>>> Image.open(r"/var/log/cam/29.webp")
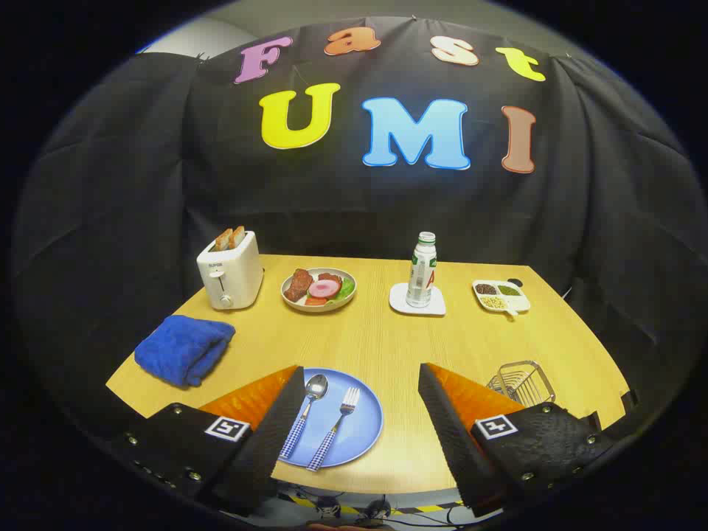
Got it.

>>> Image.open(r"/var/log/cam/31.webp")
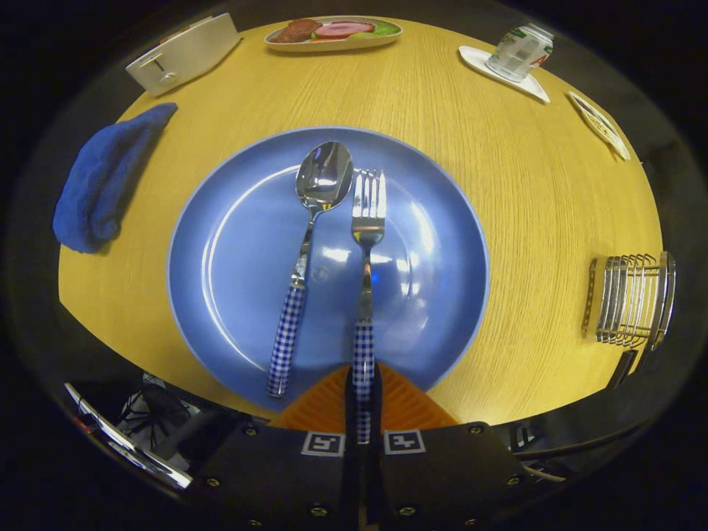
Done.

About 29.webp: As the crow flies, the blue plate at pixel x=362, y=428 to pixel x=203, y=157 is 1376 millimetres.
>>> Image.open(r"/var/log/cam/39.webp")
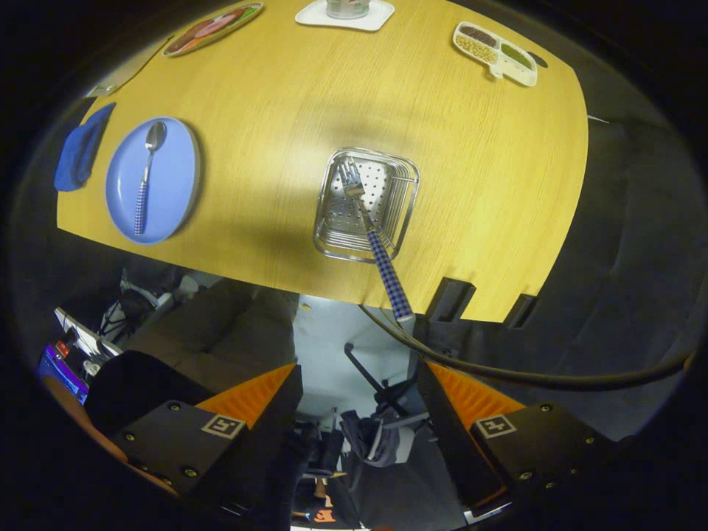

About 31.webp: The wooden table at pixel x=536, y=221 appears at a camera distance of 175 millimetres.
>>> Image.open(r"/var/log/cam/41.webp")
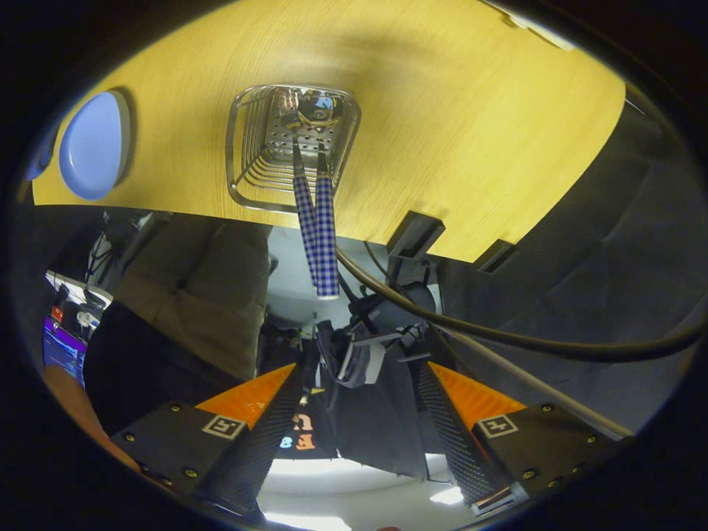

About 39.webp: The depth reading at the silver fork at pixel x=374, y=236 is 207 millimetres.
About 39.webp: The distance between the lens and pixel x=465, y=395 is 93 millimetres.
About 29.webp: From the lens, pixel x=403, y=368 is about 398 millimetres away.
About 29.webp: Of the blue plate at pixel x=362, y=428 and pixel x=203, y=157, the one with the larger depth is pixel x=203, y=157.
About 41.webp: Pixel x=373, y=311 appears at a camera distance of 959 millimetres.
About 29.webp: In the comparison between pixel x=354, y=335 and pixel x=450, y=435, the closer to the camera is pixel x=450, y=435.
